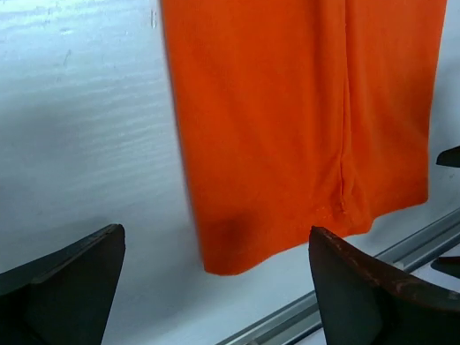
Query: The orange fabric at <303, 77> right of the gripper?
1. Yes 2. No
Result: 1.
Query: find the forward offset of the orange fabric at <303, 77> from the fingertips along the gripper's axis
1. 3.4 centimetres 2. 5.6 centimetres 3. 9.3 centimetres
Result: 3.
